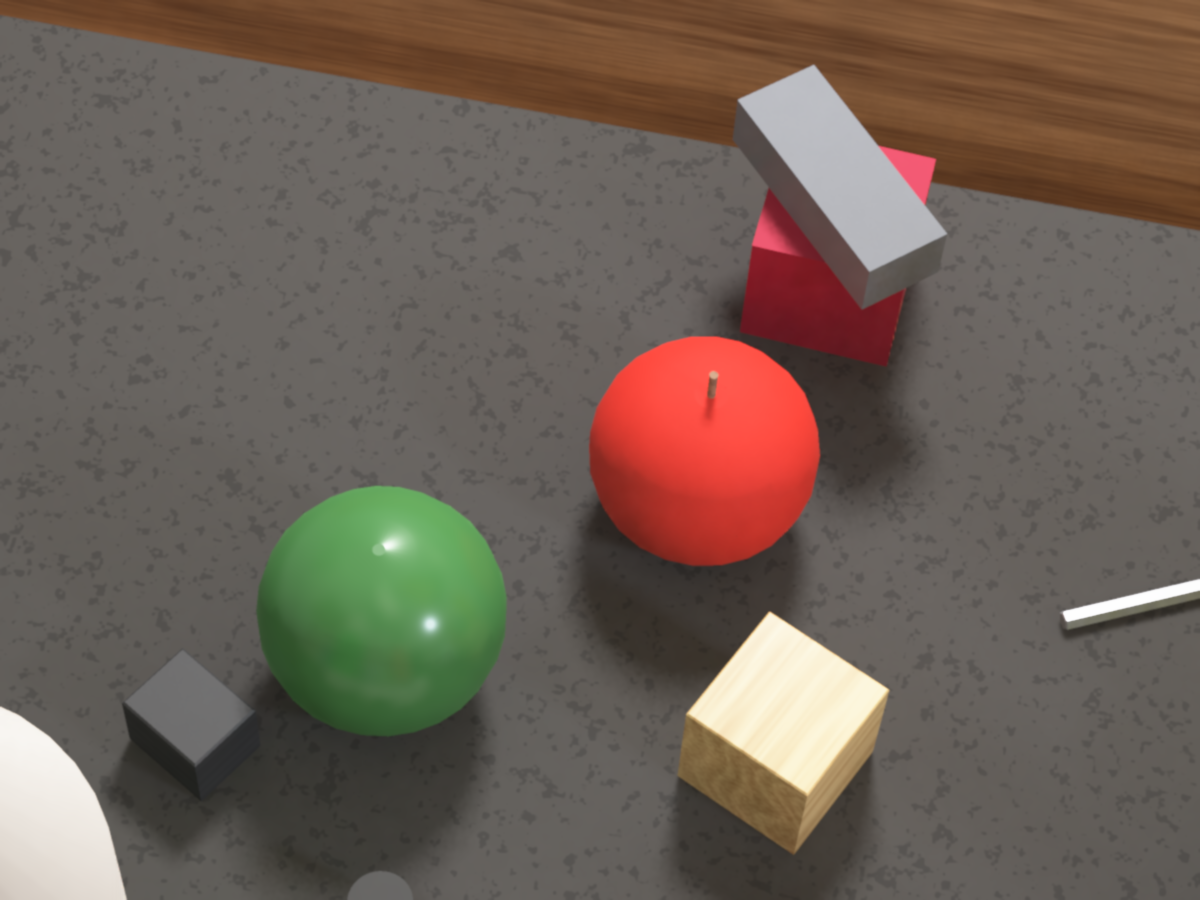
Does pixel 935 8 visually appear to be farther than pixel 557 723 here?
Yes

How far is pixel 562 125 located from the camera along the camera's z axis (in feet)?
3.110

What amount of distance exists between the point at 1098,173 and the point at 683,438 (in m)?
0.407

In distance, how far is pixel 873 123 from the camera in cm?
117.4

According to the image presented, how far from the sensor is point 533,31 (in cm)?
116.7

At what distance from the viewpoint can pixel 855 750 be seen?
812 millimetres

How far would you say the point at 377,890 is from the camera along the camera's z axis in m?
0.788

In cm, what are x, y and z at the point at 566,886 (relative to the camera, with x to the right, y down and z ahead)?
(-0.9, 11.9, 81.3)

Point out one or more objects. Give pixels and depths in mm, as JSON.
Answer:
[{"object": "cube", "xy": [781, 732], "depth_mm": 796}]

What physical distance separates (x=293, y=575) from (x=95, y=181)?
0.644 feet

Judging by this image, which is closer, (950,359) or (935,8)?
(950,359)

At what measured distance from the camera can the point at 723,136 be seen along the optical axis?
1200 mm

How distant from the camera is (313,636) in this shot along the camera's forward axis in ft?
2.580

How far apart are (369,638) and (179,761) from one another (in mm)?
70

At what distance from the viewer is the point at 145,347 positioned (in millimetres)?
899

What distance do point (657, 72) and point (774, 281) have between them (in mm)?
309

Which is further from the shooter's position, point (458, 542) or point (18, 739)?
point (458, 542)

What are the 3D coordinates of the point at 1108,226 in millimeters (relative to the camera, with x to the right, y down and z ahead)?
(160, -70, 936)
